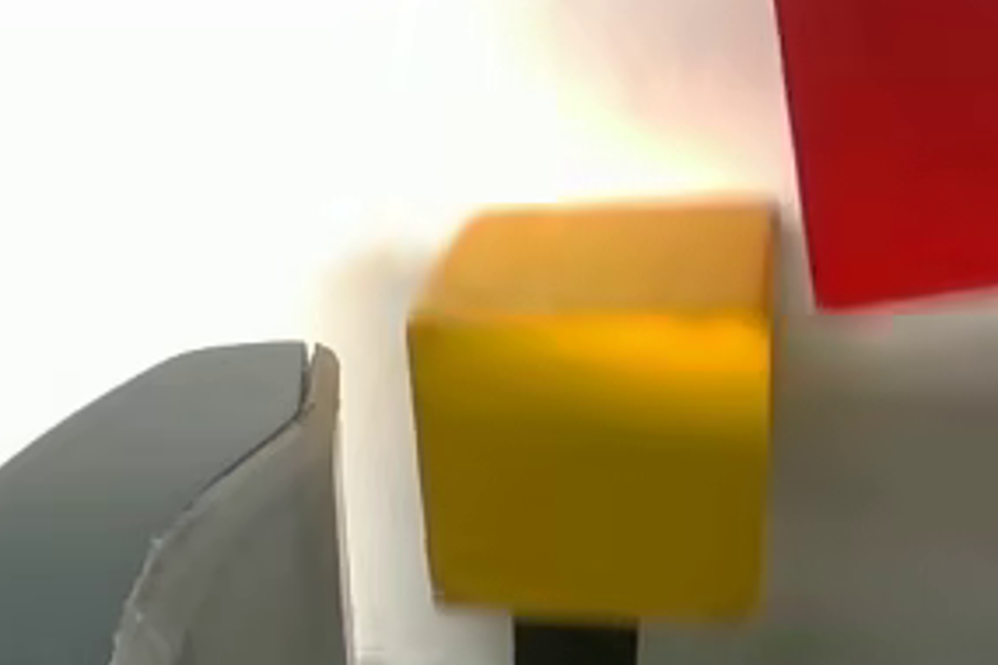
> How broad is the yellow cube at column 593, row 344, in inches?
1.6 in.
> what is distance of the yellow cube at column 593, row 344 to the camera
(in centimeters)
15.0 cm.
